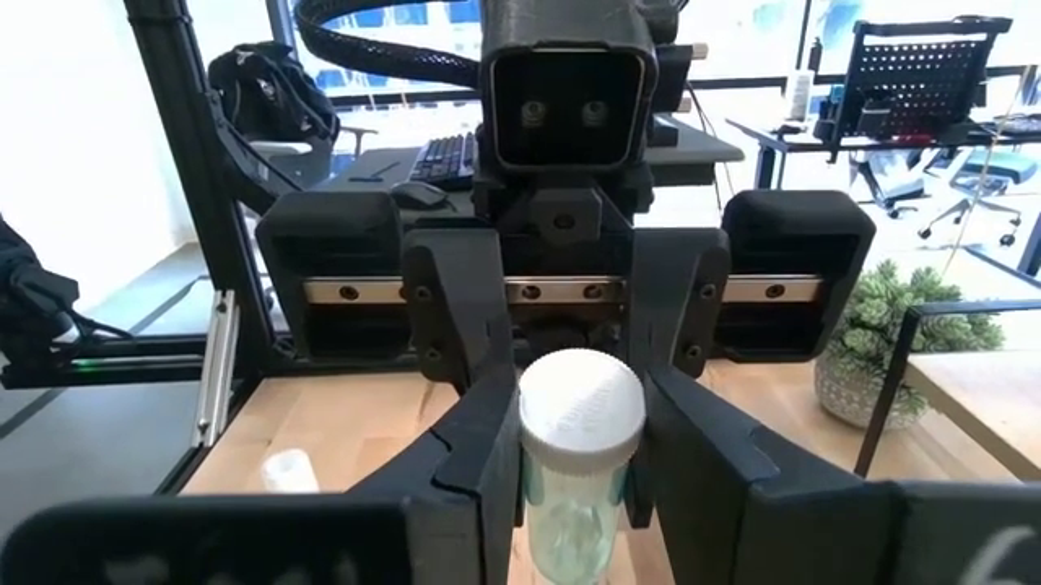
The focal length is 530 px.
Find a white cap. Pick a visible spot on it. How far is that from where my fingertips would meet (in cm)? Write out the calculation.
Where the fingertips would meet: pixel (581, 381), depth ≈ 10.9 cm
White cap: pixel (583, 411), depth ≈ 9.4 cm
Ahead = object depth - fingertip depth = 9.4 - 10.9 = -1.5 cm
Right of the fingertips ≈ -0.1 cm
Down from the fingertips ≈ 0.3 cm
Distance = sqrt(ahead^2 + right^2 + down^2) = sqrt((-1.5)^2 + (-0.1)^2 + 0.3^2) = 1.5 cm
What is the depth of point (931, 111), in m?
1.934
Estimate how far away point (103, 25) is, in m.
2.760
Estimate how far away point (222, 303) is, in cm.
52.8
